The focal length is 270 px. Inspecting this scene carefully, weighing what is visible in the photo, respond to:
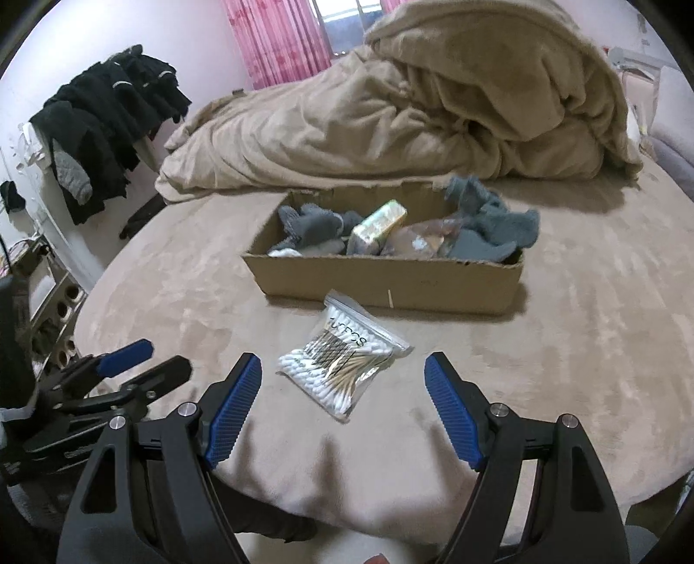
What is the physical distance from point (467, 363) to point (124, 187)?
1.633 m

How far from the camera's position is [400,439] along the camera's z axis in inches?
6.85

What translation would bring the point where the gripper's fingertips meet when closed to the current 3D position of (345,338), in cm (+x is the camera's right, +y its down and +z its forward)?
(0.0, 0.6, 8.0)

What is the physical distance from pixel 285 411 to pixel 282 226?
20.7 cm

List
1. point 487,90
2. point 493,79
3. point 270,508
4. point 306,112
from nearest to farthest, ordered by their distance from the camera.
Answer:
point 270,508 → point 493,79 → point 487,90 → point 306,112

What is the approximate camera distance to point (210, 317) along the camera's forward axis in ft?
0.972

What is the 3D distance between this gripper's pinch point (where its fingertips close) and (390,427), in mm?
97

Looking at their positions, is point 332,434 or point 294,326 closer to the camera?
point 332,434

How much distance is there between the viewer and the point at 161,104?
111.1cm

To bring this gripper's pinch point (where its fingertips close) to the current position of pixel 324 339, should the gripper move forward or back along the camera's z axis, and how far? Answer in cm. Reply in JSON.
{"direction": "forward", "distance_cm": 8.4}

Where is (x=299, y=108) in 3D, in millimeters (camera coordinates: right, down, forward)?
(-83, -336, 426)

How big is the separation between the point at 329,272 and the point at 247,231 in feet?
0.848

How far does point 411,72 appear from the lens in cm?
32.9

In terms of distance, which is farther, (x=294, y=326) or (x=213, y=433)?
(x=294, y=326)

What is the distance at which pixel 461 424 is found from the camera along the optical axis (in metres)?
0.075

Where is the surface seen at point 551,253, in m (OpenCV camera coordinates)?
(0.248, -0.037, 0.247)

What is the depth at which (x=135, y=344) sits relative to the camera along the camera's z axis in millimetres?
176

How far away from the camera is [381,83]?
1.109 feet

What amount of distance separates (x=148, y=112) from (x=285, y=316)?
1.753 meters

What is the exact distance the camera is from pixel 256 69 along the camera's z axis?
2.091 meters

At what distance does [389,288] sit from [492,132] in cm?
32.8

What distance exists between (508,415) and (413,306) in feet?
0.569

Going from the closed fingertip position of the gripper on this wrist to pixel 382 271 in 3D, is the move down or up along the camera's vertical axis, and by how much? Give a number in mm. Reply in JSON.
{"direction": "up", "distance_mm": 47}

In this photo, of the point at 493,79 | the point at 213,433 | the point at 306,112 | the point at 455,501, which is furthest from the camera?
the point at 306,112

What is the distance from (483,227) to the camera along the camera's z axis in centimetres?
21.4

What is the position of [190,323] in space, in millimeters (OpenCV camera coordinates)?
(-194, 50, 298)

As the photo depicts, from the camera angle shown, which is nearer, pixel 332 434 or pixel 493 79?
pixel 332 434
